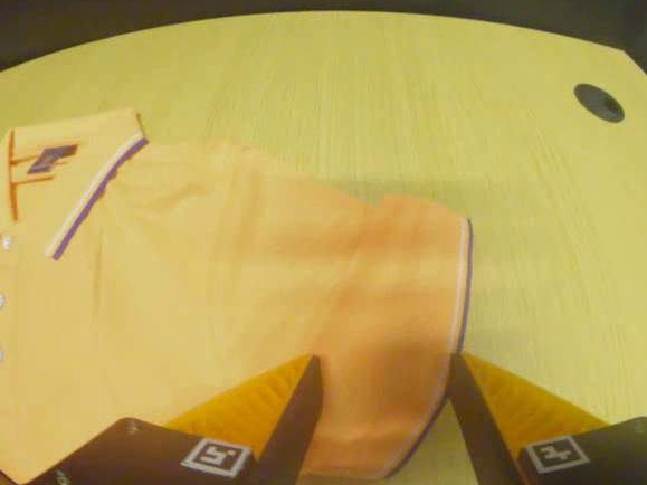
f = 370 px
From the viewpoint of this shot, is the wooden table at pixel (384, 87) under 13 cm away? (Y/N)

N.

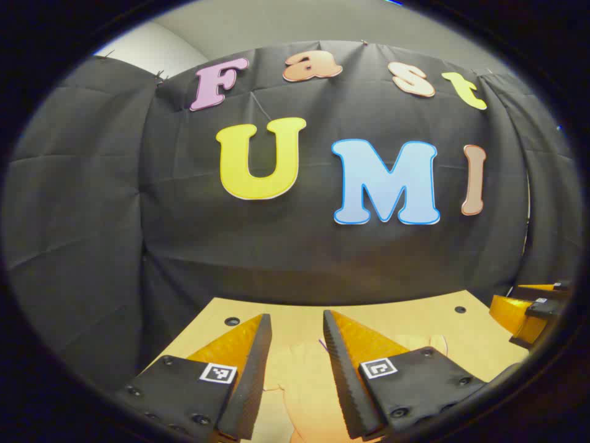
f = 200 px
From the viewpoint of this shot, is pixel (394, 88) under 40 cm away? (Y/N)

N.

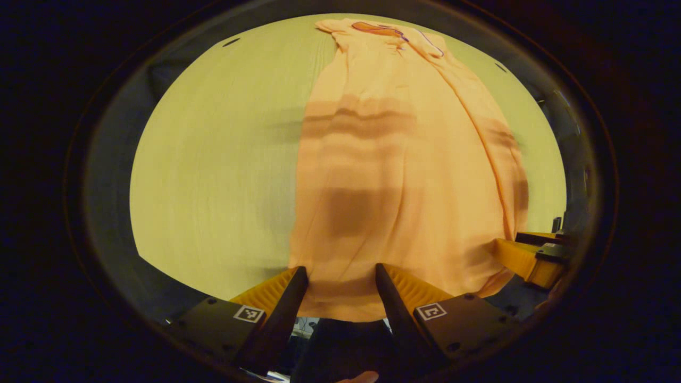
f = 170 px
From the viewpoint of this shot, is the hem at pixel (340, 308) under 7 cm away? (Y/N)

N.

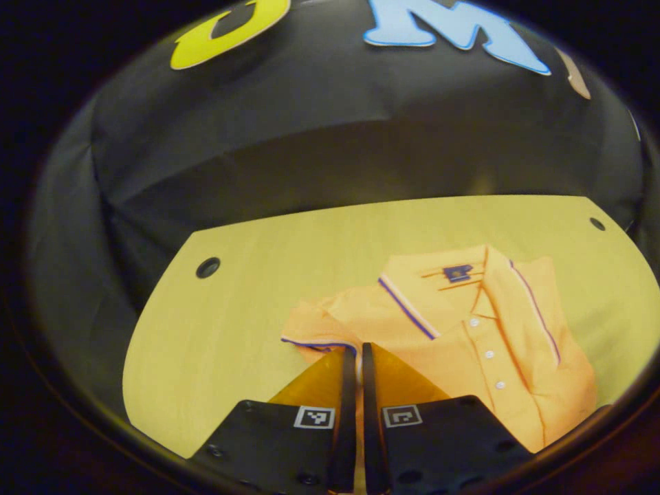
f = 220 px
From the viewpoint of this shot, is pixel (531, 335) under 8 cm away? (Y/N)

N.

